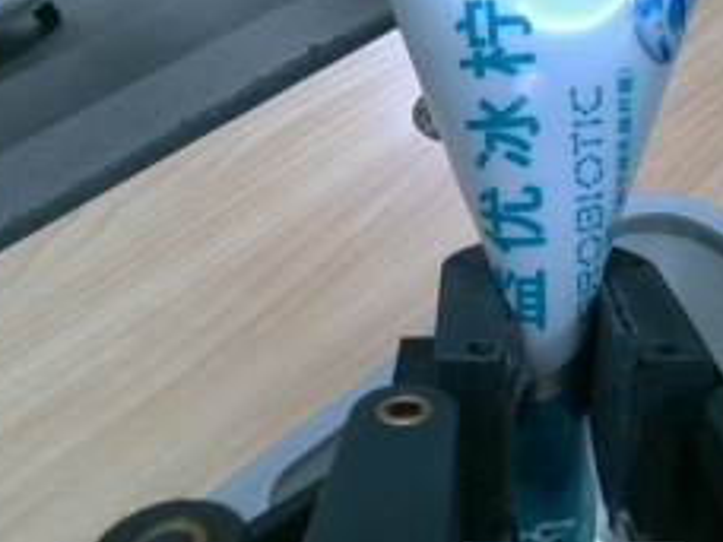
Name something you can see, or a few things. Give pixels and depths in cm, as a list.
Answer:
- toothpaste tube (547,90): 7.0 cm

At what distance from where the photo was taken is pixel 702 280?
0.148m

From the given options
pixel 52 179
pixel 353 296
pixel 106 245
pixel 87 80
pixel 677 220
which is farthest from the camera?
pixel 87 80

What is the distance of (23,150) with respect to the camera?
1.447 meters

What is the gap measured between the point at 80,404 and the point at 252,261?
8.7cm

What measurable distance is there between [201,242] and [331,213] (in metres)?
0.061

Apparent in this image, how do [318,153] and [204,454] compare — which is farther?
[318,153]

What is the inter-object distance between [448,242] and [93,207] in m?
0.180

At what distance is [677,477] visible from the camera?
75 millimetres

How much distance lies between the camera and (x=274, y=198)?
338 millimetres

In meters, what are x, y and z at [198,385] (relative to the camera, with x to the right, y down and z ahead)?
(-0.062, 0.045, 0.283)

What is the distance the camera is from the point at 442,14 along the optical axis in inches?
2.74

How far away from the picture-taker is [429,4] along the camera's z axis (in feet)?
0.230

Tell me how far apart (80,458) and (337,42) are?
51.06 inches

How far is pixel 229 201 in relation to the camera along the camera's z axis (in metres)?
0.342

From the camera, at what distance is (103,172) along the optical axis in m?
1.356

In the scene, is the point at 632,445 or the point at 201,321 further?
the point at 201,321

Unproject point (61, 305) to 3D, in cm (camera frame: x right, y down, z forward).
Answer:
(-12.9, 1.5, 32.6)
